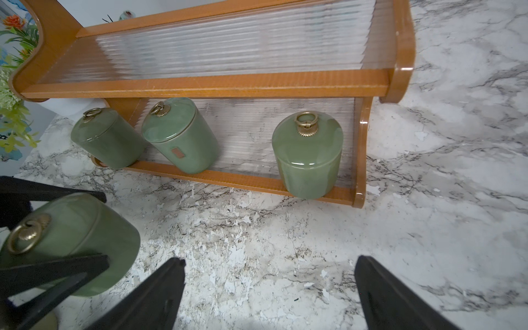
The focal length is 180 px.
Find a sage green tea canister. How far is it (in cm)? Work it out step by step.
Location: (307, 139)
Endpoints: (307, 111), (307, 199)
Apparent span = 199 - 111 = 88 px
Physical span ≈ 9.7 cm
Distance from the camera = focal length * physical span / apparent span = 180 * 9.7 / 88 = 19.8 cm
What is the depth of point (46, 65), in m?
0.27
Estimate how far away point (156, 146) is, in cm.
24.7
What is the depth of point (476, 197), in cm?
22.2
